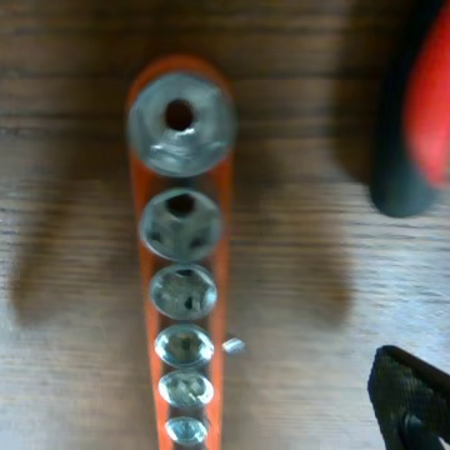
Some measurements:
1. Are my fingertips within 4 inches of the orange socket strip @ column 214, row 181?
Yes
